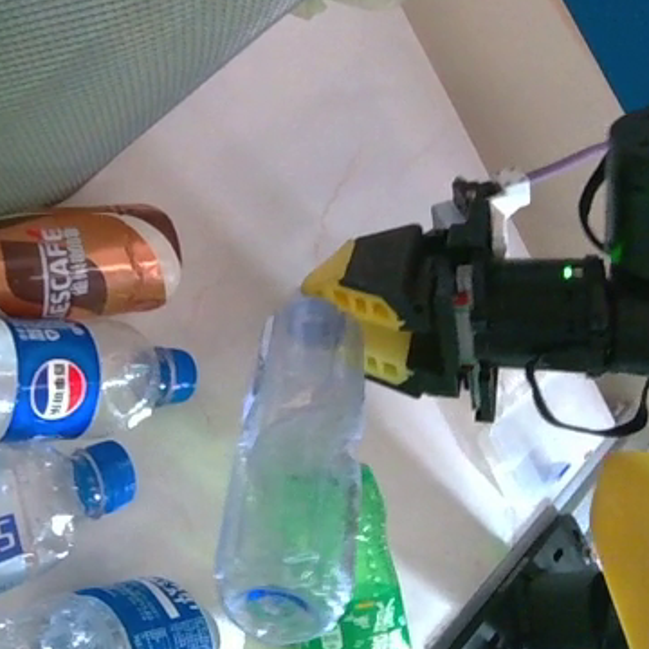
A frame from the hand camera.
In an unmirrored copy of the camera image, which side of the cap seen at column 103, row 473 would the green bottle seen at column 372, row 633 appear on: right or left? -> Right.
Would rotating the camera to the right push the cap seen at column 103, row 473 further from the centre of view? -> Yes.
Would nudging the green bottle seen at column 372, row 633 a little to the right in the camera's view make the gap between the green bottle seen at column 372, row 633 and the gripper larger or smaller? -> Larger.
